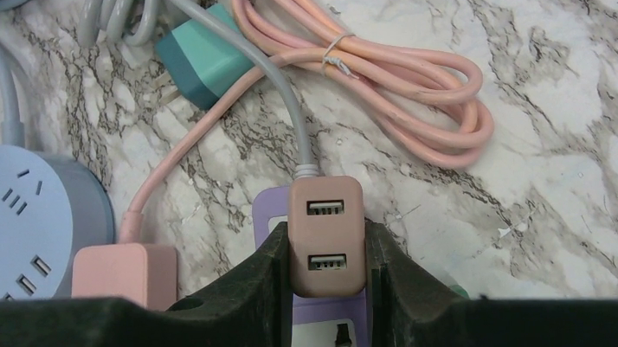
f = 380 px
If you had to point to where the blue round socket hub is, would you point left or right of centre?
Left.

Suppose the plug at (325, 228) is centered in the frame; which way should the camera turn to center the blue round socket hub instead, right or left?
Left.

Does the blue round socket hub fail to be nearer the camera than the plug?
Yes.

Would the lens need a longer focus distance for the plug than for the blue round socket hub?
No.

